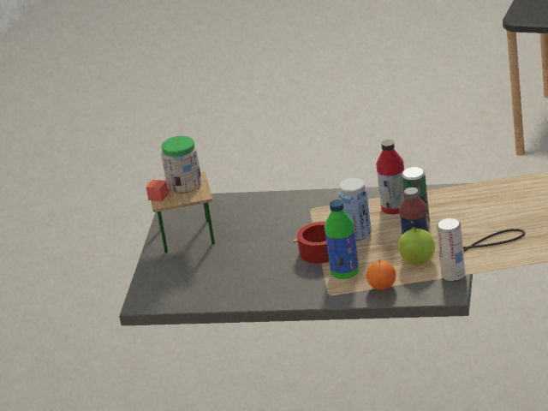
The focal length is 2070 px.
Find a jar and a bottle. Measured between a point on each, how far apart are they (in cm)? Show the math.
Jar: pixel (181, 164), depth ≈ 470.0 cm
Bottle: pixel (341, 242), depth ≈ 453.1 cm
Offset across the image ≈ 39.8 cm
Depth offset = 470.0 - 453.1 = 16.9 cm
Total distance = √(offset across the image² + depth offset²) = √(39.8² + 16.9²) = 43.2 cm
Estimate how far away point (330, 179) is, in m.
6.479
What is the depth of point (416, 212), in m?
4.593
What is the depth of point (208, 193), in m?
4.731
